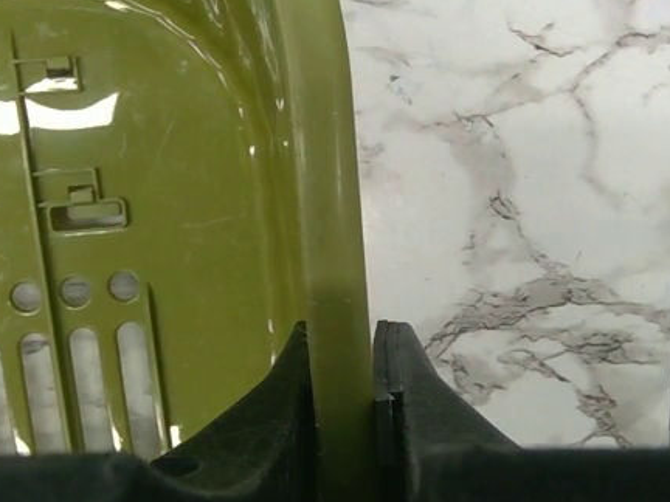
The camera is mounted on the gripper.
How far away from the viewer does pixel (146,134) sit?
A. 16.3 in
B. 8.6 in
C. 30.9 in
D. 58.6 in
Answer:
B
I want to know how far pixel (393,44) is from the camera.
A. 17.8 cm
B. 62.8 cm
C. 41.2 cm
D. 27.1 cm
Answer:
D
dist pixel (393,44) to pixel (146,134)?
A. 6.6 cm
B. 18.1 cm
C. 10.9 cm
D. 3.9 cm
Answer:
C
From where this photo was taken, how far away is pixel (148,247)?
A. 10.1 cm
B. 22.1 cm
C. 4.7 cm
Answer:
B
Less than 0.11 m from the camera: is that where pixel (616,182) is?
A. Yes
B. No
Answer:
B
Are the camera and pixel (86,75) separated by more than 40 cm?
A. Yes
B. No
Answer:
B
